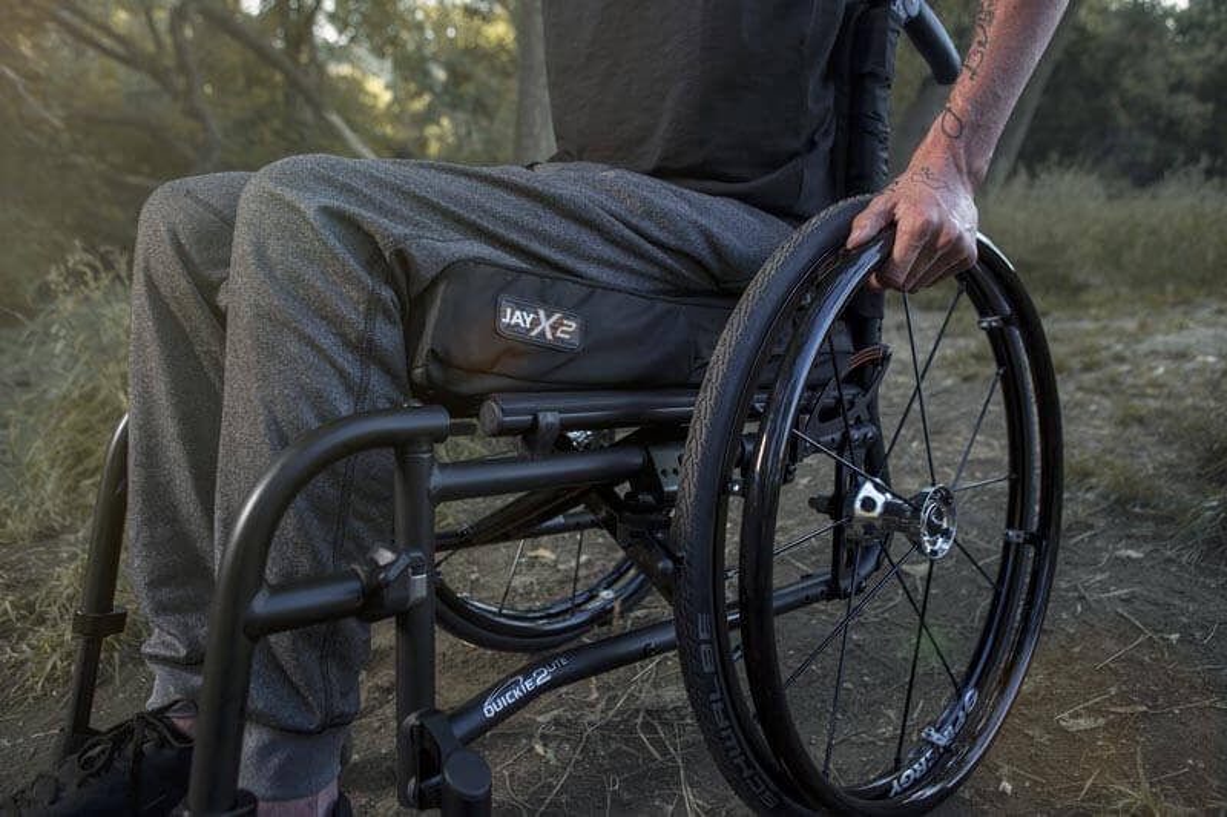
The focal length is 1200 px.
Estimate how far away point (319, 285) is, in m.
0.914
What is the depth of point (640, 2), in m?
1.242
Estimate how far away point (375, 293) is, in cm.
93.2
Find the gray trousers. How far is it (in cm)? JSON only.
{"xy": [330, 350], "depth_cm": 91.6}
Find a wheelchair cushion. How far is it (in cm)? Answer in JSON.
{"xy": [552, 336], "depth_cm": 100.7}
